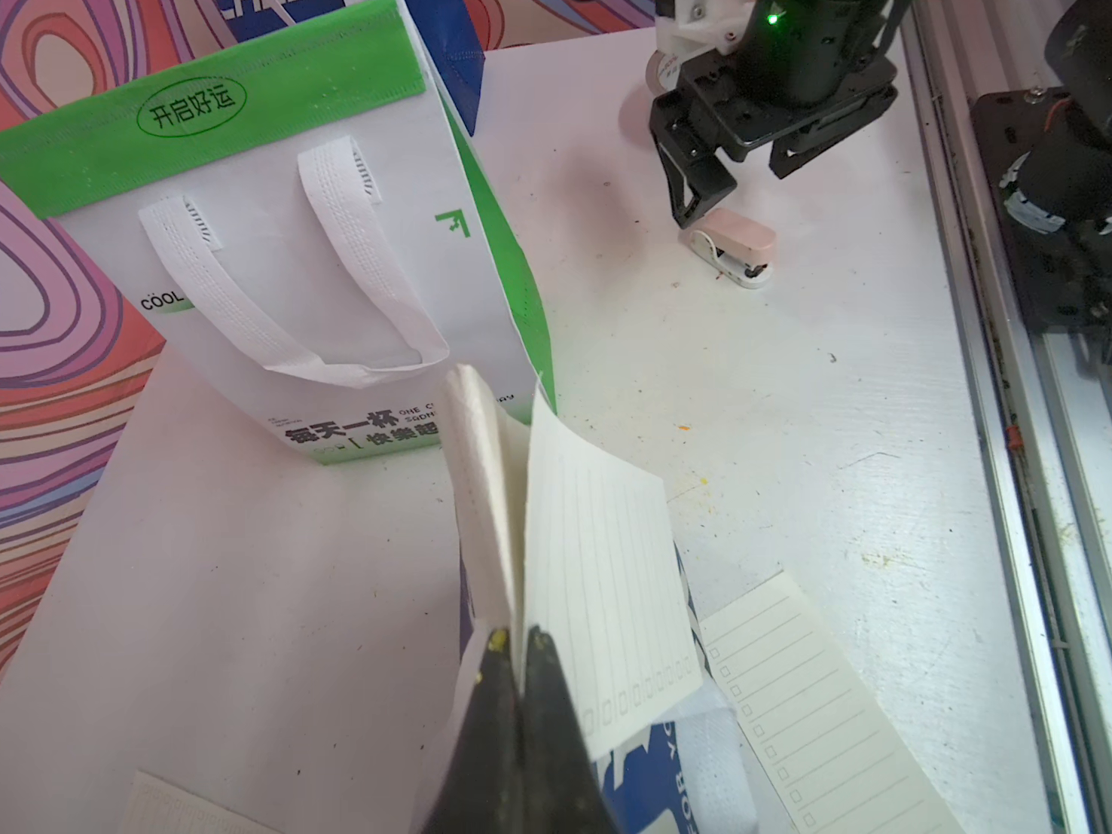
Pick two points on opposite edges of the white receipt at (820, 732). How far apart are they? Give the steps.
Physical size ≈ 6.9 cm
Edge pixels: (766, 770), (873, 697)
Apparent size = √((873 − 766)² + (770 − 697)²) = 130 px
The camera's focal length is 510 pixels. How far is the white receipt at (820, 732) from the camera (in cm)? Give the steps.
Depth = focal length × physical size ÷ apparent size = 510 × 6.9 ÷ 130 = 27.1 cm
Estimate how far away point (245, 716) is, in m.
0.357
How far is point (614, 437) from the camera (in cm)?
37.2
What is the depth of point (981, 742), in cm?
25.7
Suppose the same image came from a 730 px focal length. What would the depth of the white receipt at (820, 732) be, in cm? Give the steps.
Depth = focal length × physical size ÷ apparent size = 730 × 6.9 ÷ 130 = 38.7 cm
